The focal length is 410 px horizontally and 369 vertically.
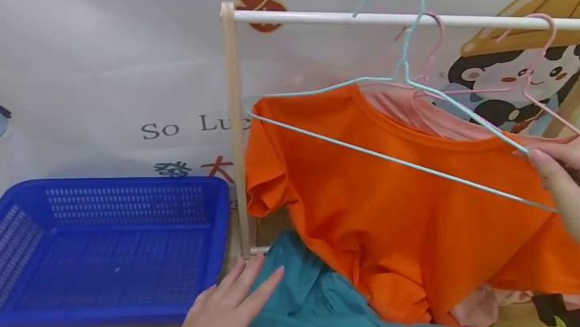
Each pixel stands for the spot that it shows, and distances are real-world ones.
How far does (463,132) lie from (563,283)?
0.235 meters

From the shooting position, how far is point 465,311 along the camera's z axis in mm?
585

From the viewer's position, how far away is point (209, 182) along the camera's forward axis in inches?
27.80

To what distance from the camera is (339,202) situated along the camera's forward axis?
60.8 centimetres

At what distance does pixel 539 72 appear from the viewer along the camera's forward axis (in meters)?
0.522

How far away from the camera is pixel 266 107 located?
574 mm

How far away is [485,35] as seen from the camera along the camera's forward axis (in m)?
0.465

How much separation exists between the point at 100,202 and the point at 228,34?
46.1 cm

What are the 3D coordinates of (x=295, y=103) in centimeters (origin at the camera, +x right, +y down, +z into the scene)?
(0.7, -9.2, 55.5)

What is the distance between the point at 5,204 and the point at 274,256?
0.425m

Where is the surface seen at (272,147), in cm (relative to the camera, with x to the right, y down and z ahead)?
(-2.5, -2.6, 58.2)

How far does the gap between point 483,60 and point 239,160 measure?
348 mm

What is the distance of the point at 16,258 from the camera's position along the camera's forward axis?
2.169ft

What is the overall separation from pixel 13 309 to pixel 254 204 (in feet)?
1.227

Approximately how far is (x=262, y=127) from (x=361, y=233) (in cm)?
23.2

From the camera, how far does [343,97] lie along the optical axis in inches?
20.07

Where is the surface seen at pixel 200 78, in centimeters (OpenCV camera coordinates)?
(-11.9, -12.7, 54.7)

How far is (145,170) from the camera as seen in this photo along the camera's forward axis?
2.227 ft
